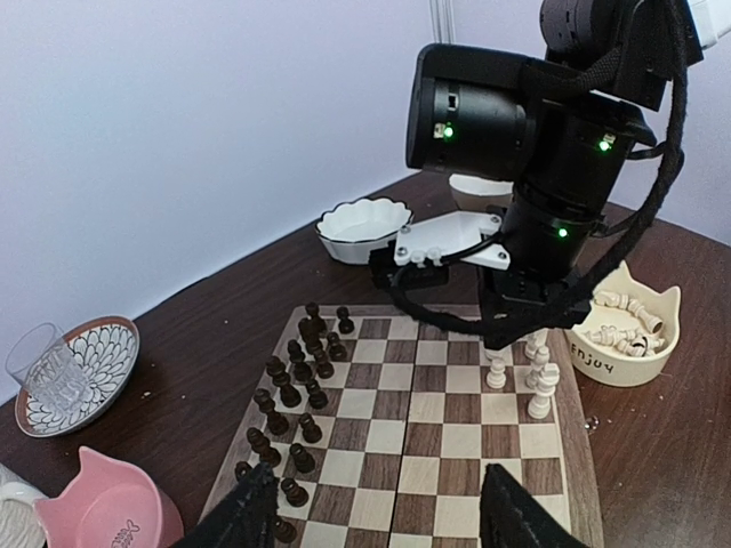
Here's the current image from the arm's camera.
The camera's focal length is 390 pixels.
Lining my fingers up with the board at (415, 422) takes a sideways move of 2.8 cm to the right.
In the photo, the white pawn at (539, 405) is found to the right of the gripper.
For the fingertips to be even with the board, the arm must advance 15.6 cm.
To be level with the white pawn at (539, 405), the gripper must still advance 14.3 cm.
